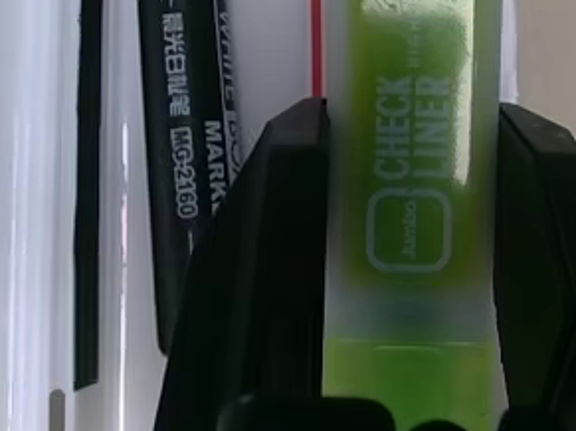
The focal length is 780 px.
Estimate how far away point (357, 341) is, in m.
0.105
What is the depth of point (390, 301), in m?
0.104
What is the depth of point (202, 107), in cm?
14.9
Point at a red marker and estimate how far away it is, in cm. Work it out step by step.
Location: (183, 12)
Endpoints: (143, 60), (230, 55)
Apparent span = √((230 - 143)² + (60 - 55)²) = 87 px
Real span ≈ 1.7 cm
Distance from the camera = focal length × real span / apparent span = 780 × 1.7 / 87 = 15.2 cm
